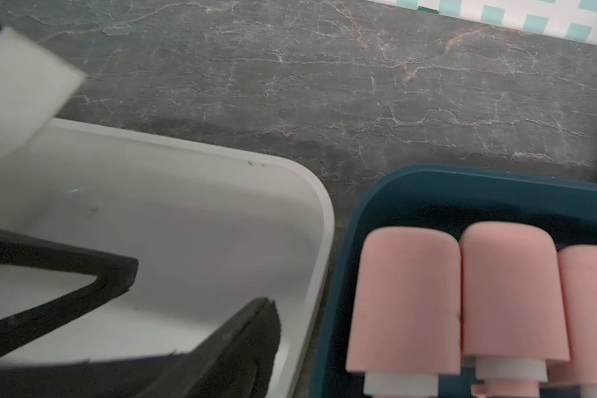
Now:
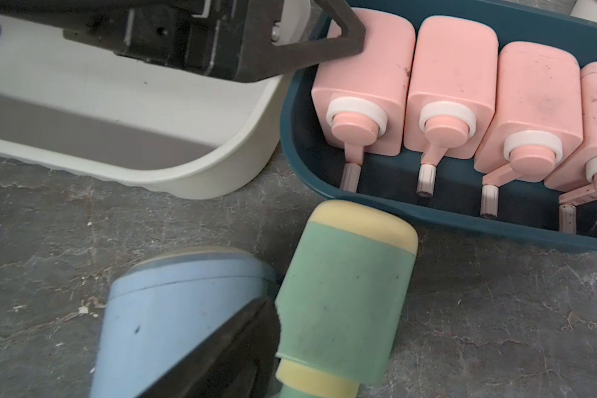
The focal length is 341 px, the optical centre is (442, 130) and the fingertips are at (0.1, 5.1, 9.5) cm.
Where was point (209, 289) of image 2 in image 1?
out of view
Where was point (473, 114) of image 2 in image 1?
[544, 366]
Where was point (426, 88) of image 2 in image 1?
[488, 345]
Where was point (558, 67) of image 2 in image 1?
out of view
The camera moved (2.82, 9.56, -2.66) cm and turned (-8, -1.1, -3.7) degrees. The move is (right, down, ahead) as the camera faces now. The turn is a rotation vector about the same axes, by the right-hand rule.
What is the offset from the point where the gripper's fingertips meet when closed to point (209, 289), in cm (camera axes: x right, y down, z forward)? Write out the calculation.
Same point in image 1: out of view, so can't triangulate
Depth by eye ~ 13.4 cm
Right of the camera ~ -9.2 cm
Down from the camera ~ 5.9 cm
From the fingertips = (right, down, depth) - fingertips = (-9.2, 5.9, 13.4) - (0.1, 5.1, 9.5) = (-9.3, 0.8, 3.9) cm
Would closing now pinch that exact spot? no
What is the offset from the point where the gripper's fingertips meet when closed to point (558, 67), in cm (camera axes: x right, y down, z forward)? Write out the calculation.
Same point in image 1: out of view, so can't triangulate
Depth by eye ~ 21.8 cm
Right of the camera ~ 7.4 cm
Down from the camera ~ -3.8 cm
From the fingertips = (right, down, depth) - fingertips = (7.4, -3.8, 21.8) - (0.1, 5.1, 9.5) = (7.3, -8.9, 12.3) cm
Would closing now pinch that exact spot? no
